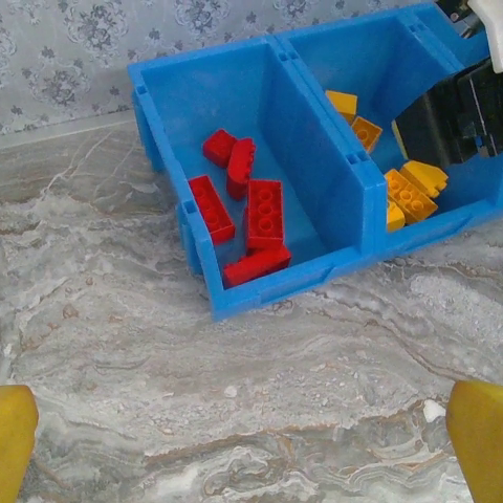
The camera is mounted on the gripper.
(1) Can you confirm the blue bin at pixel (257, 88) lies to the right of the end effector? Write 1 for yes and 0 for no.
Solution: 1
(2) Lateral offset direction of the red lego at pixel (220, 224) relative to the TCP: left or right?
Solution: Left.
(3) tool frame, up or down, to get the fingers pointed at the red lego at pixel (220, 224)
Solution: Down.
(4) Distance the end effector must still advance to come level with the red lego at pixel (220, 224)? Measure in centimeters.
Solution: 29.7 centimeters.
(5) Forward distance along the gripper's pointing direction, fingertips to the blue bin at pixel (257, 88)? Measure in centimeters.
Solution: 40.8 centimeters.
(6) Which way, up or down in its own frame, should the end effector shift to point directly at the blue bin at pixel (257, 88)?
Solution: Up.
